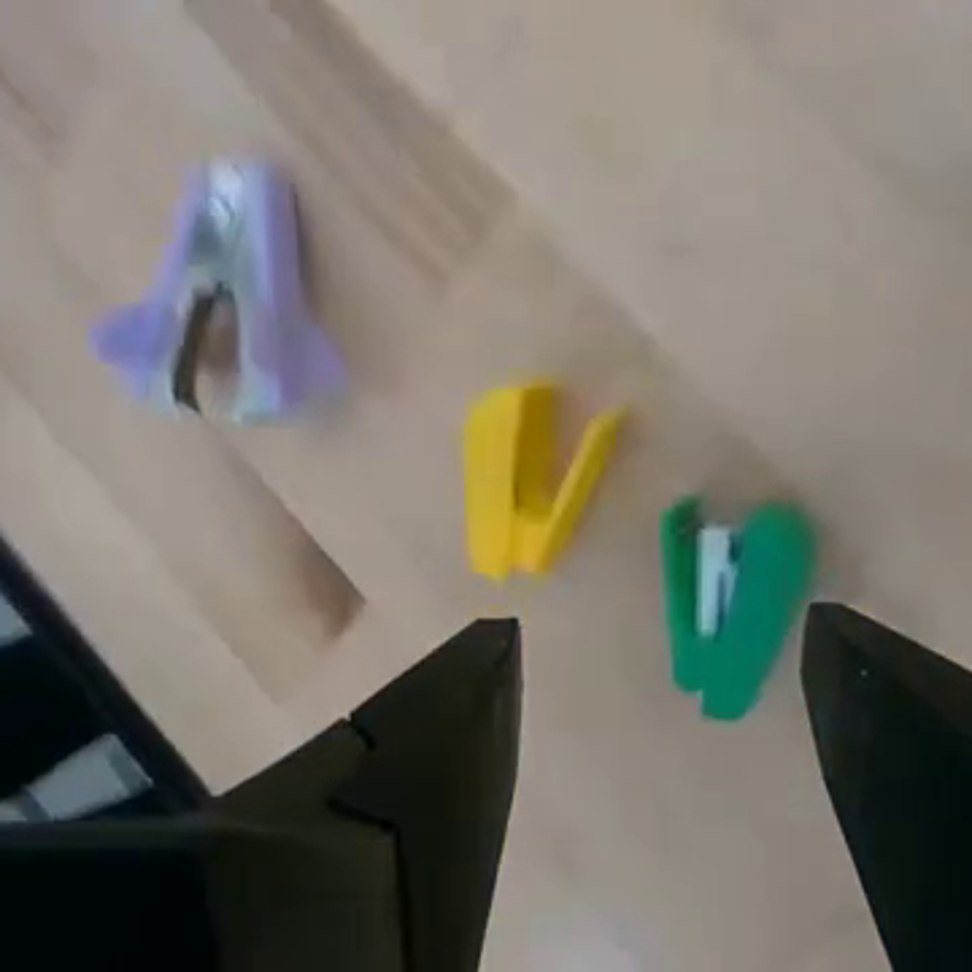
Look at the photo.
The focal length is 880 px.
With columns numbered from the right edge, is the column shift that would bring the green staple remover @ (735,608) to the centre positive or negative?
positive

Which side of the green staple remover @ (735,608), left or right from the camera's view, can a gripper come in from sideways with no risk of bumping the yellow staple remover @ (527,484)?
right

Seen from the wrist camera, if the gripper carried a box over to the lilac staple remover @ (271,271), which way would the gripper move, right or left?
left

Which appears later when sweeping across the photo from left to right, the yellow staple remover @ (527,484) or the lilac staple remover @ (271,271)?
the yellow staple remover

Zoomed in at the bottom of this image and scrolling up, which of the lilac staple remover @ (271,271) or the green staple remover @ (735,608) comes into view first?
the green staple remover

